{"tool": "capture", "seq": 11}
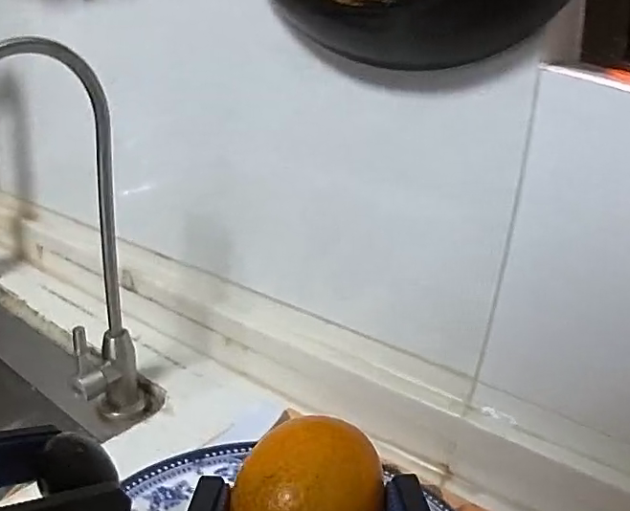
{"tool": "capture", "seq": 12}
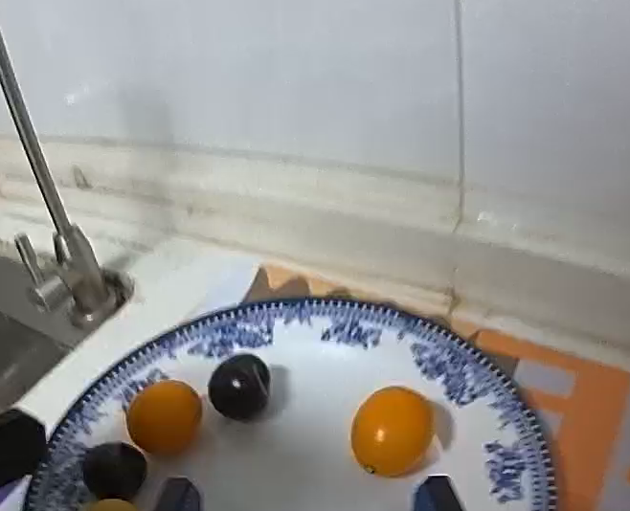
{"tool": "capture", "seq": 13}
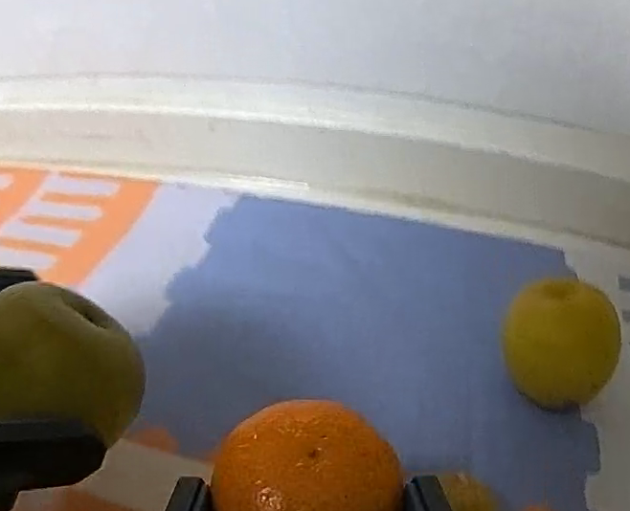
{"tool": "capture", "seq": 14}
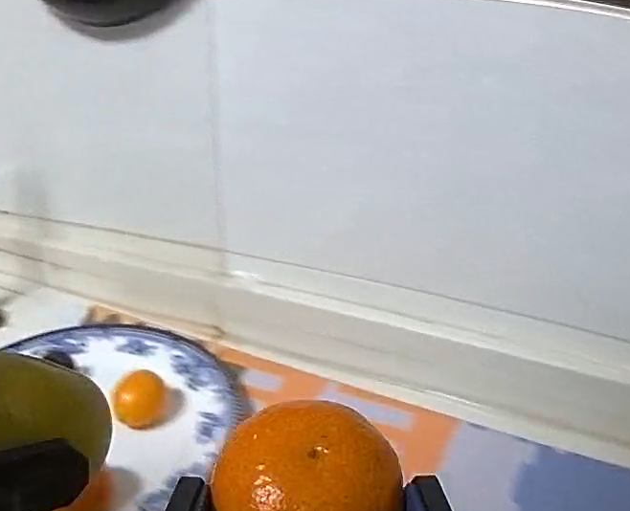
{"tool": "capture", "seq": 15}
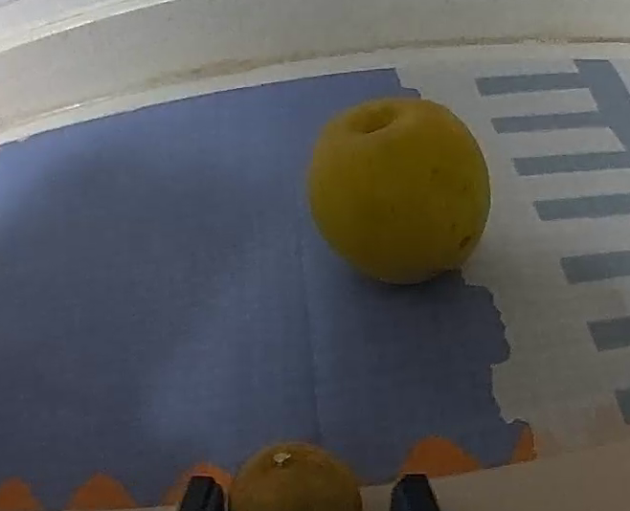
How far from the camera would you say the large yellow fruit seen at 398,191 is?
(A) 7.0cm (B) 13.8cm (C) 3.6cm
B
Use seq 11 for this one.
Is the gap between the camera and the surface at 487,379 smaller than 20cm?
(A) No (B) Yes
A
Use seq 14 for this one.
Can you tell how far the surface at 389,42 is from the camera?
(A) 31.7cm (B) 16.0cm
A
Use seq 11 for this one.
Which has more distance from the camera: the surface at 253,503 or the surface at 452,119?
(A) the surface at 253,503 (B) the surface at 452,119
B
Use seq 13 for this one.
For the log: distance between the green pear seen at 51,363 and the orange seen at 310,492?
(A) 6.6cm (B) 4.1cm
A
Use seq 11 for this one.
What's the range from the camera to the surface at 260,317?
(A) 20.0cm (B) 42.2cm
B
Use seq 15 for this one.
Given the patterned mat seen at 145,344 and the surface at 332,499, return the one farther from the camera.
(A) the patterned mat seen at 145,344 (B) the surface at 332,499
A
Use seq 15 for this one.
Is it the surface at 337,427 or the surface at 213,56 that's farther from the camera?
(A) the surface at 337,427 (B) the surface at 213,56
B
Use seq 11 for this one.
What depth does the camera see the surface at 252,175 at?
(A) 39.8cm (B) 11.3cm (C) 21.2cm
A
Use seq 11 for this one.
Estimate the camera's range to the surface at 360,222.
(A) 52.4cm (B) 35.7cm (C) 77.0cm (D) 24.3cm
B
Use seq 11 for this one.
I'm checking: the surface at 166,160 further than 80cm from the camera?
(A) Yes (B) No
B
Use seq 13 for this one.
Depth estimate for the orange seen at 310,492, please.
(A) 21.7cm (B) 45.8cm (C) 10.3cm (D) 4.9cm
C
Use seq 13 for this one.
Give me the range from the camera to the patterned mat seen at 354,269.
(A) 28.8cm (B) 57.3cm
A
